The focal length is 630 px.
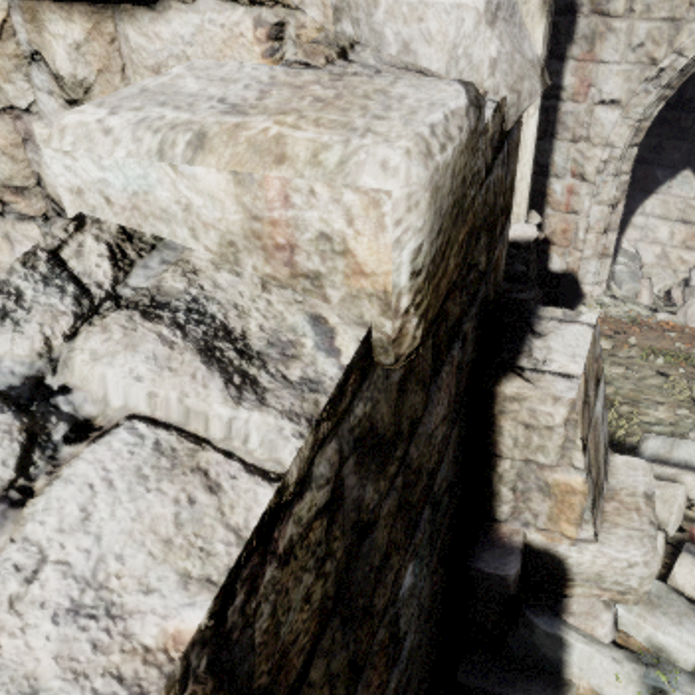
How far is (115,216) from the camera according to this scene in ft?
4.43

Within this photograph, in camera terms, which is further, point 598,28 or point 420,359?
point 598,28

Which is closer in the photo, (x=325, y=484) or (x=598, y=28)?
(x=325, y=484)

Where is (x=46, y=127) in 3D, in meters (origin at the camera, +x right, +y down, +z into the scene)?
(-1.27, -0.92, 2.93)

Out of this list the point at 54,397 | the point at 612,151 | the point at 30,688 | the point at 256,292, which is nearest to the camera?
the point at 30,688

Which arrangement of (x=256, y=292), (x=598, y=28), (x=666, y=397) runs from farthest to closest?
(x=598, y=28)
(x=666, y=397)
(x=256, y=292)

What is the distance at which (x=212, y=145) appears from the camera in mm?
1234

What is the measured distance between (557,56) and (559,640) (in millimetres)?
6043

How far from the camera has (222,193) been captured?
123cm

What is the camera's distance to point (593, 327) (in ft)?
10.5

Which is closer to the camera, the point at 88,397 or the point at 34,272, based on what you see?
the point at 88,397

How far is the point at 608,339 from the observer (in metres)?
6.93

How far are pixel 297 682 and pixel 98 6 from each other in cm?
248

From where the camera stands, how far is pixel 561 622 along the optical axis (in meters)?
3.30

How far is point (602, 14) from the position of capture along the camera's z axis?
256 inches

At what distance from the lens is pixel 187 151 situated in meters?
1.24

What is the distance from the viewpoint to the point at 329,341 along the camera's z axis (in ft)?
3.96

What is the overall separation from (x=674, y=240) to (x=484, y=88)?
9.27 m

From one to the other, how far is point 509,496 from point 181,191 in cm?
248

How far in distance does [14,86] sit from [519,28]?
81.5 inches

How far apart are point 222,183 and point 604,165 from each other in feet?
22.6

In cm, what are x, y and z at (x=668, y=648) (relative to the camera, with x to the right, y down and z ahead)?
(172, 161, 312)

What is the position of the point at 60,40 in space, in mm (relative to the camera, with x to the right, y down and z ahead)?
(-1099, -1177, 2692)
